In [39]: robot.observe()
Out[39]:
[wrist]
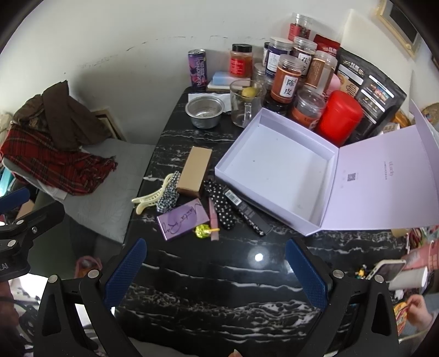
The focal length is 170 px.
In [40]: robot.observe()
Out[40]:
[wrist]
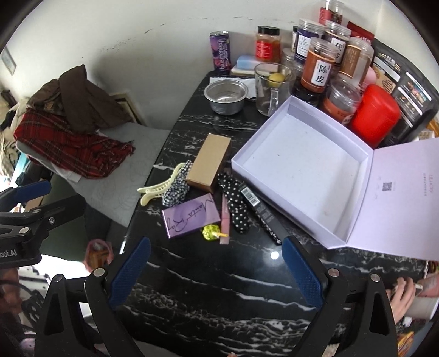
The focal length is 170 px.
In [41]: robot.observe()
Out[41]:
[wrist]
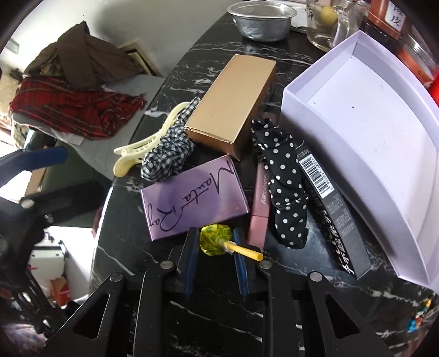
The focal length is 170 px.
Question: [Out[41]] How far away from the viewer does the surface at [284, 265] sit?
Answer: 12.2 centimetres.

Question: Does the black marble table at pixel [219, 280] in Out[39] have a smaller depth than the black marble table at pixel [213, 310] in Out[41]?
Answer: No.

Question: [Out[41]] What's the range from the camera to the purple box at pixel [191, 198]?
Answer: 13.5 centimetres.

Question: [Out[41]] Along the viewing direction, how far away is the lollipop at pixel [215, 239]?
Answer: 11.7 centimetres.

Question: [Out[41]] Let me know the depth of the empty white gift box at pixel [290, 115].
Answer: 10.8 centimetres.

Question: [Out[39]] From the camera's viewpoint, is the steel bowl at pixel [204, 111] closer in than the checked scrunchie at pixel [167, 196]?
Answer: No.

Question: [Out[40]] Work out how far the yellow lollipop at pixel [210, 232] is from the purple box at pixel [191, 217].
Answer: 4.3 centimetres.

